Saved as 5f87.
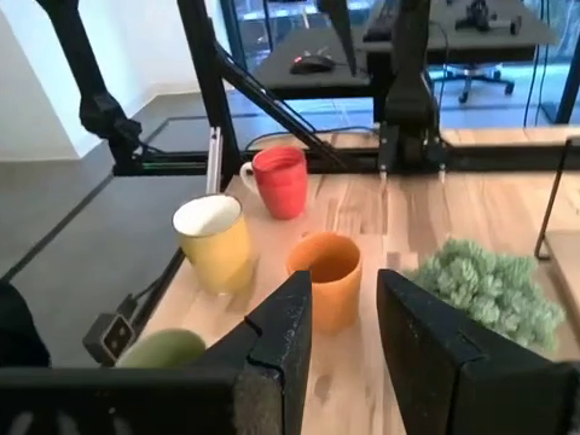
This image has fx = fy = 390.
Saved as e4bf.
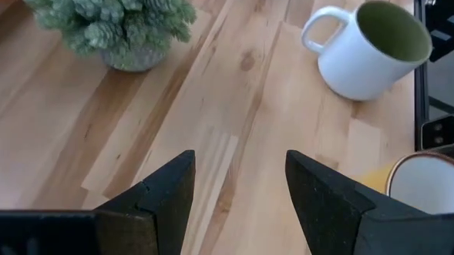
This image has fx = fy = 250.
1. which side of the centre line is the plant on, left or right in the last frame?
left
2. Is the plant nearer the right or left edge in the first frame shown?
right
